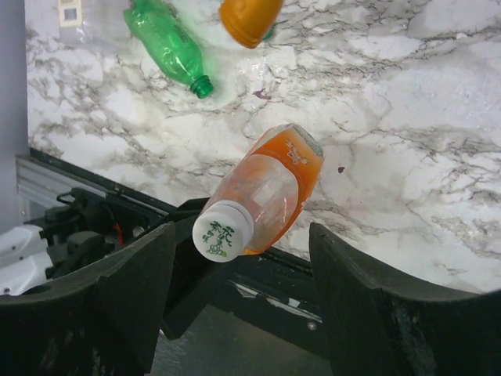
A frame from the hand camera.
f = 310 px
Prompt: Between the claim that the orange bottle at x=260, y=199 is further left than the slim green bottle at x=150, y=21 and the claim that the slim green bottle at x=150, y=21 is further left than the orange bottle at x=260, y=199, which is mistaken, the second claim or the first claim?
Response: the first claim

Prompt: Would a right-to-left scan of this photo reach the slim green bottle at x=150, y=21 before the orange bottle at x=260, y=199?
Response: no

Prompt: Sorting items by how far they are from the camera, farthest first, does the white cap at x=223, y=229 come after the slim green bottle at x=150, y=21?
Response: yes

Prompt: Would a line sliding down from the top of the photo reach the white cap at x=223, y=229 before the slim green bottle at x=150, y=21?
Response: no

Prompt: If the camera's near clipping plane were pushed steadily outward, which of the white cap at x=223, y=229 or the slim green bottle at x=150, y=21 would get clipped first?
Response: the white cap

